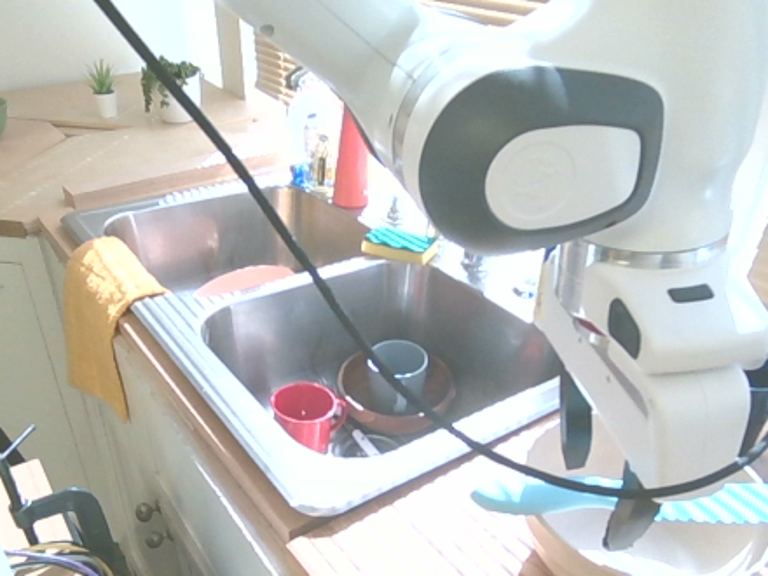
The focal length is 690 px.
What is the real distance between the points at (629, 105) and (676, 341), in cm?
11.0
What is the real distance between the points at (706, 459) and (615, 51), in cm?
20.1
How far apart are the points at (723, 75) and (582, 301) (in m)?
0.123
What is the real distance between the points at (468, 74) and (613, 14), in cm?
6.5
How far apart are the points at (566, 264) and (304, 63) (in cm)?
18.2
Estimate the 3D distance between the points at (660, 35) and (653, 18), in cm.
0.8
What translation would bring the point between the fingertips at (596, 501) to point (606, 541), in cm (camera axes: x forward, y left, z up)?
-4.0, 0.8, -2.0
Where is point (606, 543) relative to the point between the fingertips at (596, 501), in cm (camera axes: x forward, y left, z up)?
-4.0, 0.8, -2.2
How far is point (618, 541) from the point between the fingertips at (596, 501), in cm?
5.0
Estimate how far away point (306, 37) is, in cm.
36.3
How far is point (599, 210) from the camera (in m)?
0.309
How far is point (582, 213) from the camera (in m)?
0.308
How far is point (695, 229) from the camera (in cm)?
34.0
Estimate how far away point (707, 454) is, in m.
0.349
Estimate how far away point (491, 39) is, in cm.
30.7
